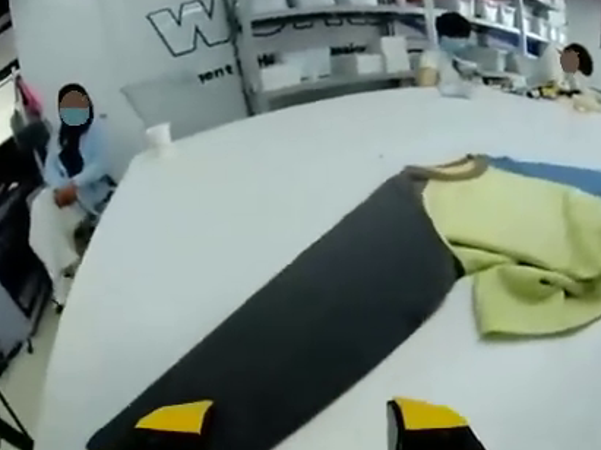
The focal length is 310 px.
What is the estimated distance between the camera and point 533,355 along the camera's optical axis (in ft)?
0.518

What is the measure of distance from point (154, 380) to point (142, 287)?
0.128 meters

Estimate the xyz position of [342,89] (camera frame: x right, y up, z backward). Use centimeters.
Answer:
(37.4, 121.8, -258.0)

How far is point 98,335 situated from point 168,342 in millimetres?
90

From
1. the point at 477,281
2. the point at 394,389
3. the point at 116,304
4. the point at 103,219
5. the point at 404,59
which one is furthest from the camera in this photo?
the point at 404,59

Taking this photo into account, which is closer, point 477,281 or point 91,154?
point 477,281

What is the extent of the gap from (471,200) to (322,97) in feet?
8.162

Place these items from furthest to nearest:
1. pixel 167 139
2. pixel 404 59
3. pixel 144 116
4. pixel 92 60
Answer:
pixel 404 59
pixel 92 60
pixel 144 116
pixel 167 139

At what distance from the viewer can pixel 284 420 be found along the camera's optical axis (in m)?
0.160

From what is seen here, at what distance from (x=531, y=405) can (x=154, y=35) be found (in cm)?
274.9

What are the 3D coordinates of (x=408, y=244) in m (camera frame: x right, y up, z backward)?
(0.100, -0.017, -0.276)

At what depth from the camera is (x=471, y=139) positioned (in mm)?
521

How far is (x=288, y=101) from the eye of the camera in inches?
97.22

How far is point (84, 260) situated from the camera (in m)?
0.373

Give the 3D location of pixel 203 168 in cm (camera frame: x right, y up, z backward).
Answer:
(-18.7, 11.3, -58.2)

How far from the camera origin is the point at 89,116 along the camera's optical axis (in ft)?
4.713

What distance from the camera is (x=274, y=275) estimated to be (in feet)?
0.914

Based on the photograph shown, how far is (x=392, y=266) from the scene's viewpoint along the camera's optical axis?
256mm

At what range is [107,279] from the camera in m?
0.319

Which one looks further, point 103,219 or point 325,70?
point 325,70

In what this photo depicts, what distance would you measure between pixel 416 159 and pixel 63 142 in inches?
72.99

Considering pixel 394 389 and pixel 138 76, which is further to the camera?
pixel 138 76

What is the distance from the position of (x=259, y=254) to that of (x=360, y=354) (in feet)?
0.501
